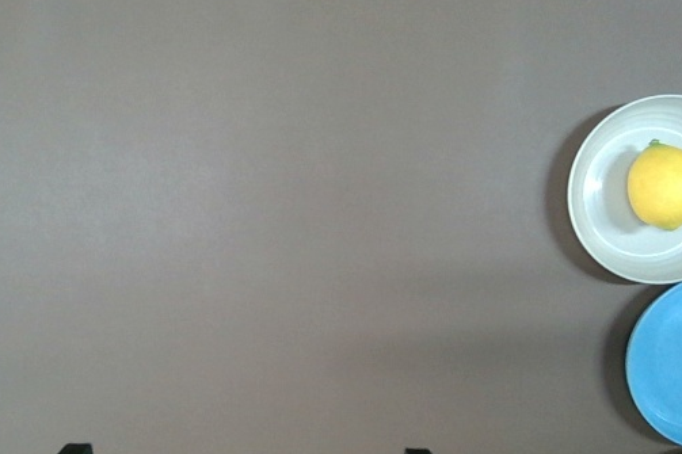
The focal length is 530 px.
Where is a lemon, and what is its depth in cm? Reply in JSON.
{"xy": [667, 187], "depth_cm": 51.2}
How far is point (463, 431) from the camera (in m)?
0.602
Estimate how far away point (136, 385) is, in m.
0.609
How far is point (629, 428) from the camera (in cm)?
59.7
